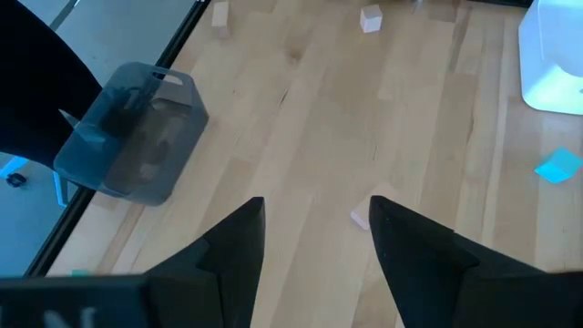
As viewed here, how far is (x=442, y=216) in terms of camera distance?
39.1 centimetres

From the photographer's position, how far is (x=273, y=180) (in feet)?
1.436

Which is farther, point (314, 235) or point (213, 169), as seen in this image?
point (213, 169)

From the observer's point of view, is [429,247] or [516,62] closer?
[429,247]

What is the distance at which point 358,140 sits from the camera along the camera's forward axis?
447 mm

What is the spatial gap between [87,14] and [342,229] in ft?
7.185

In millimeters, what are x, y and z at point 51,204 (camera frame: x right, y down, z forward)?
(-1139, 197, 1384)

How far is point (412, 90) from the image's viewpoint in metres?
0.470

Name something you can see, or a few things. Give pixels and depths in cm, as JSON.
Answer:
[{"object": "pale block", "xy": [361, 217], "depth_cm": 40.3}]

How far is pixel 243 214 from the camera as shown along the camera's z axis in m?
0.088

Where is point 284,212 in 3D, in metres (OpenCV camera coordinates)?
(-0.008, 0.070, 0.417)

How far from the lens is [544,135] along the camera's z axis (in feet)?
1.373

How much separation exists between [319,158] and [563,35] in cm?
44.7

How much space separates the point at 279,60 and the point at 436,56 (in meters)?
0.269

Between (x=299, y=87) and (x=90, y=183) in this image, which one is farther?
(x=299, y=87)

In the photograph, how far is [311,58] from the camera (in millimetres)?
519

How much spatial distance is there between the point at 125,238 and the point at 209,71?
0.312m

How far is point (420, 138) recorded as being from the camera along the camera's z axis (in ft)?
1.435
